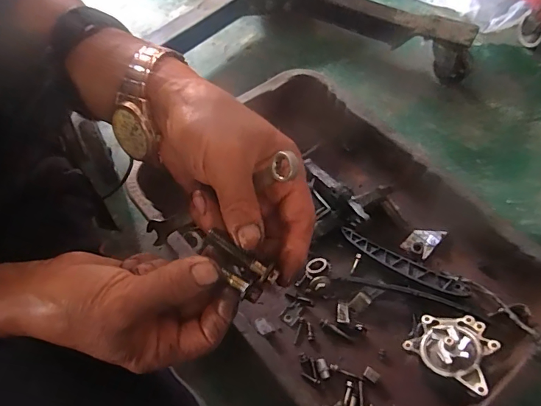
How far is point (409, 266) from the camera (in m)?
0.668
